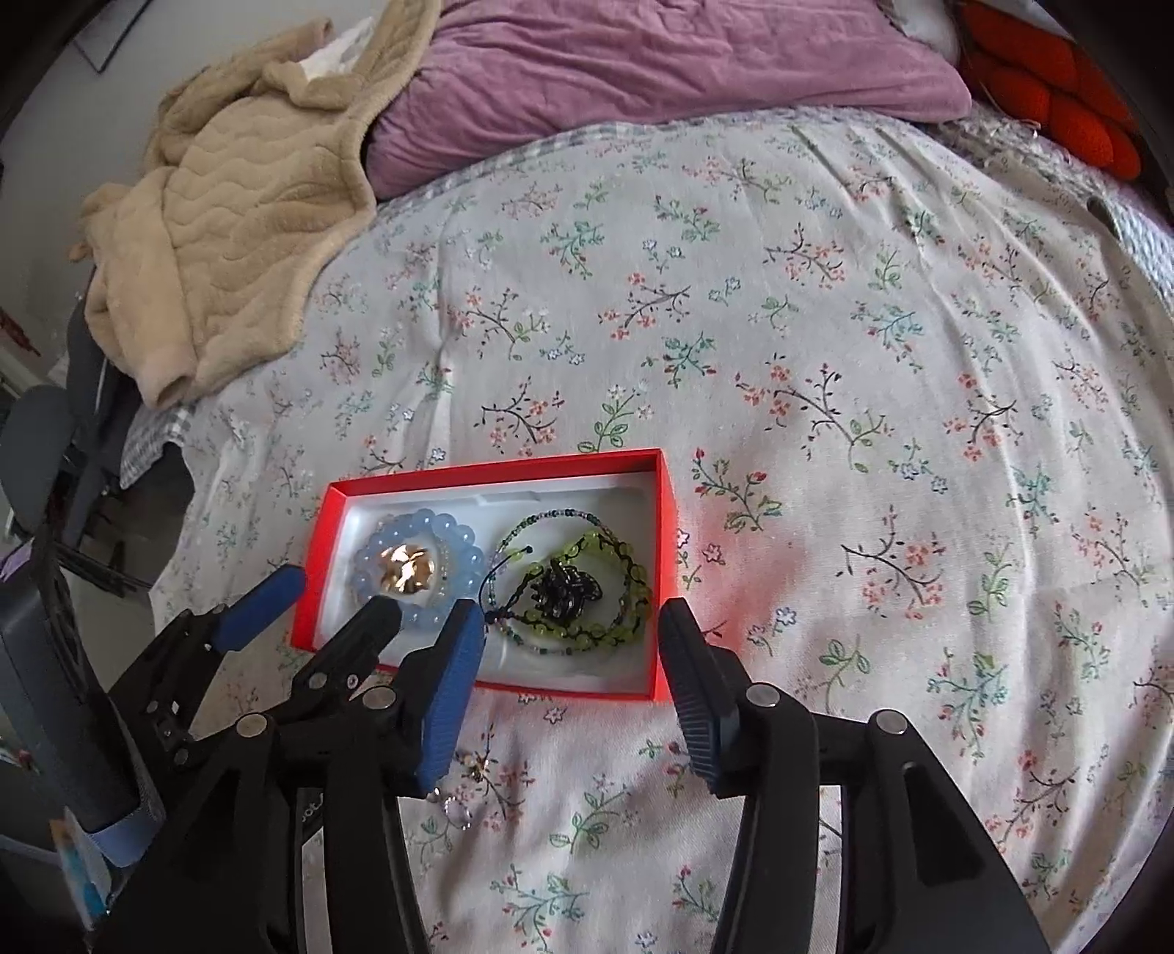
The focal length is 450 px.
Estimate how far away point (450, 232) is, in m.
0.325
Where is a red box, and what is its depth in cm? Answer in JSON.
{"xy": [621, 461], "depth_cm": 17.7}
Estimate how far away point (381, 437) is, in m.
0.292
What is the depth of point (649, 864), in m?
0.144
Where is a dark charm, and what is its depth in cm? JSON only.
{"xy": [564, 588], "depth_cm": 17.2}
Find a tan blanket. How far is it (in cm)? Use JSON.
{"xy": [221, 316], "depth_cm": 47.8}
